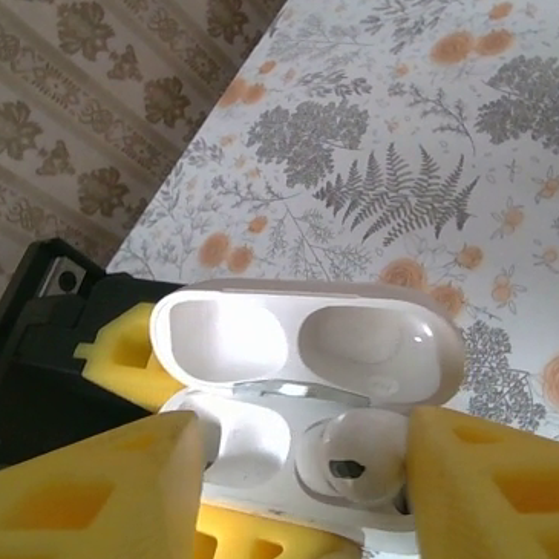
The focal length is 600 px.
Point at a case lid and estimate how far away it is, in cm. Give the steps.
Location: (375, 342)
Endpoints: (150, 324), (463, 352)
Span in pixels = √((463 − 150)² + (352 − 324)²) = 314 px
True span ≈ 5.9 cm
Depth = focal length × true span ÷ span in pixels = 600 × 5.9 ÷ 314 = 11.3 cm
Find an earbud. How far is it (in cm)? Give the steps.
Location: (351, 454)
Endpoints: (348, 500), (354, 410)
Span in pixels = √((354 − 348)² + (500 − 410)²) = 90 px
True span ≈ 1.4 cm
Depth = focal length × true span ÷ span in pixels = 600 × 1.4 ÷ 90 = 9.3 cm
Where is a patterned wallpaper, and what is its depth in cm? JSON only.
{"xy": [32, 16], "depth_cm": 64.0}
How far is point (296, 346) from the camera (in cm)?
10.8
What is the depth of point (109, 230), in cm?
77.1
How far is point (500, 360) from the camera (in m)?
0.402
